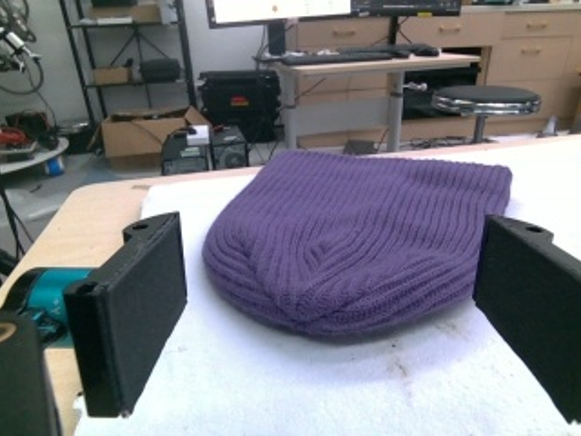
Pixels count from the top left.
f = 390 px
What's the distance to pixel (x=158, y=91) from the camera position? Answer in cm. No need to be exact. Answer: Close to 288cm.
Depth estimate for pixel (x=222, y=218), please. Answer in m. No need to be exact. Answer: The depth is 0.28m.
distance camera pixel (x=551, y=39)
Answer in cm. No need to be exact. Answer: 259cm from the camera.
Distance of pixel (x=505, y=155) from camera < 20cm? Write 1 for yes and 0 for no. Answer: 0
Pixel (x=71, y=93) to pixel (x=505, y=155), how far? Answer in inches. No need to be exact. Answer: Estimated: 121in.
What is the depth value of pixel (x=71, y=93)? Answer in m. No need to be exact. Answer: 2.78m.
